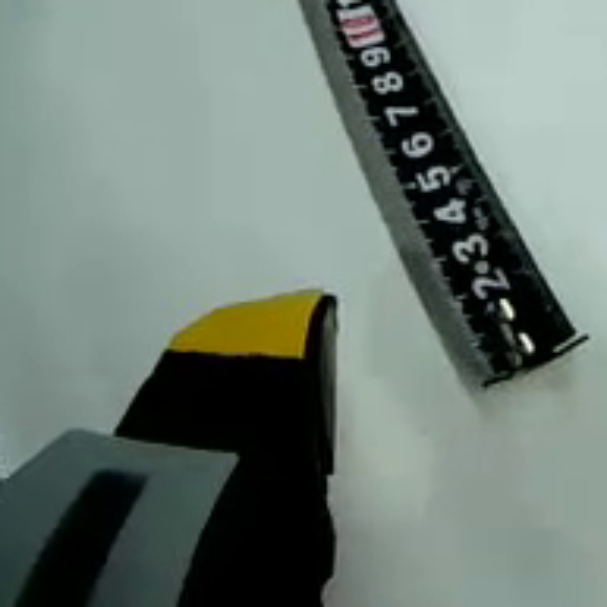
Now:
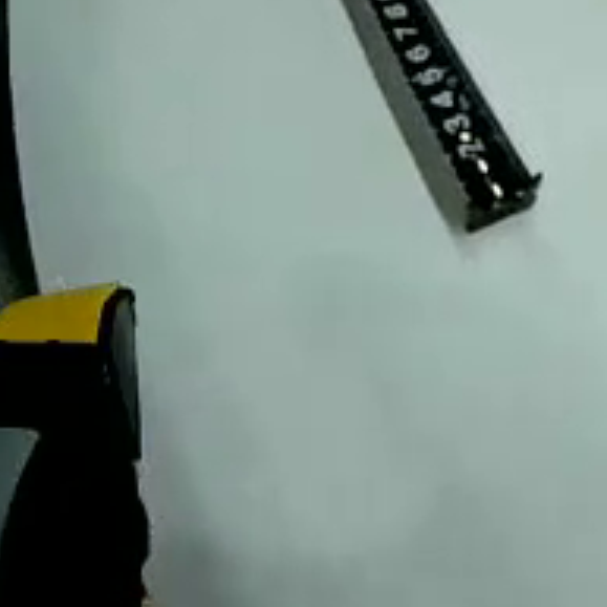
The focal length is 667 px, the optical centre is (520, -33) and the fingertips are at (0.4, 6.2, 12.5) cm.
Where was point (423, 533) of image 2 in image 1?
out of view
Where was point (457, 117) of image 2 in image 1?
[451, 202]
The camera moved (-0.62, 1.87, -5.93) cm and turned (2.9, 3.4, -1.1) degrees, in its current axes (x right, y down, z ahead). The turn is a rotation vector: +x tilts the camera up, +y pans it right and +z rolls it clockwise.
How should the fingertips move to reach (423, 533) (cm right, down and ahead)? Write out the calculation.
Same point in image 1: out of view, so can't triangulate
Depth ≈ 13.5 cm
Right of the camera ≈ -2.7 cm
Down from the camera ≈ 15.8 cm
Offset = (right, down, depth) − fingertips = (-2.7, 15.8, 13.5) − (0.4, 6.2, 12.5) = (-3.1, 9.6, 1.0) cm
If I closed now, would that point be between the fingertips? no
